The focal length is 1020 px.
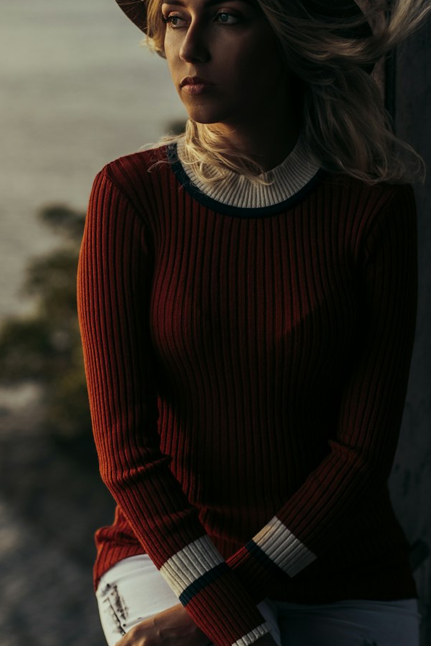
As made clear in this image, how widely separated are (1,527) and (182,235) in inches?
687

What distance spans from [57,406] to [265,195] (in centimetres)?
1590

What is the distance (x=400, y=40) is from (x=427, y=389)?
81 cm

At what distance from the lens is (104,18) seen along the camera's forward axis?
1652 inches

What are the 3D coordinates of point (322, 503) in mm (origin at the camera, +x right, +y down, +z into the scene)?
(149, 251, 1421)

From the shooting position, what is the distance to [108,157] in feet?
107

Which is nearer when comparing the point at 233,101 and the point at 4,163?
the point at 233,101

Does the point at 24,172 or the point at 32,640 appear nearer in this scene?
the point at 32,640

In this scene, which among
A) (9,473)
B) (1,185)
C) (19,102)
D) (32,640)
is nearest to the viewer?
(32,640)

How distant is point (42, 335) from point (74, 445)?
334 cm

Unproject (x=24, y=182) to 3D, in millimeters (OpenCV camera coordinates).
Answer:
(-5845, -4318, 31178)

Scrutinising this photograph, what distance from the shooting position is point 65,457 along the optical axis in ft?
61.8

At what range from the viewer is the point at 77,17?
3994cm

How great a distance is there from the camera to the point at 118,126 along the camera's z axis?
35851 millimetres

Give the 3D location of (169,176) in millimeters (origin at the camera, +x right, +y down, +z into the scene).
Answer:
(-67, -214, 1478)

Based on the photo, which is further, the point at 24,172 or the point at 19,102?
the point at 19,102

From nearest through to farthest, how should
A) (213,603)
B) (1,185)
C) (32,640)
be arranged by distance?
(213,603), (32,640), (1,185)

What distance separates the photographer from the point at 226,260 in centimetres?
144

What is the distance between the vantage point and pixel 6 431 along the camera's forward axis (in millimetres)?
20371

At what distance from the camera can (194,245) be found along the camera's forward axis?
144 centimetres

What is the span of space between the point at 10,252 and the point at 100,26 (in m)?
15.8

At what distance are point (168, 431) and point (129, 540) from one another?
0.62ft

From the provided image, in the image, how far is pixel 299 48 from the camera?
4.66 ft
